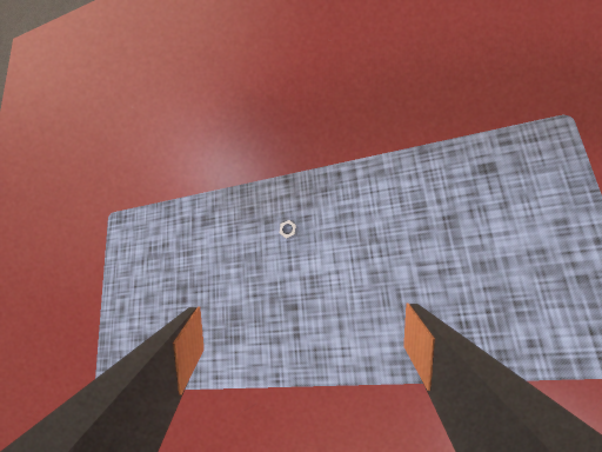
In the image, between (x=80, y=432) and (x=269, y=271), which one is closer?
(x=80, y=432)

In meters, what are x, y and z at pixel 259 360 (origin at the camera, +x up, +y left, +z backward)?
(-0.151, 0.047, -0.355)

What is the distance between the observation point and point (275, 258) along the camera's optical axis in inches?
14.85

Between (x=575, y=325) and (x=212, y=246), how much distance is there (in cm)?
38.4

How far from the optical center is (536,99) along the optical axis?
0.331 metres

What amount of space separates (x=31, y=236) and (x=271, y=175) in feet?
1.396

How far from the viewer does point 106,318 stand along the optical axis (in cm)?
43.1

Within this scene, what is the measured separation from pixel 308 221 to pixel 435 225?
0.139 meters

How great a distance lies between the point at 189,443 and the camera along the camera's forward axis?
0.358 meters

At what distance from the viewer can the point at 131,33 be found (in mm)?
560

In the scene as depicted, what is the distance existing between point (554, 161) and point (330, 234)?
0.234m

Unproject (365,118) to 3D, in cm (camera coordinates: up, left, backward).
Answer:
(13.2, -7.8, -38.6)

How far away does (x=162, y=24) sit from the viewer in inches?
21.26

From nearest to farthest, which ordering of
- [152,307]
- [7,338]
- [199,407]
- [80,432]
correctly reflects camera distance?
1. [80,432]
2. [199,407]
3. [152,307]
4. [7,338]

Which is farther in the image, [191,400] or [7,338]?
[7,338]

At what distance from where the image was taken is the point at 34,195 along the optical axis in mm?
537

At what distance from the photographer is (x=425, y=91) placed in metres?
0.370
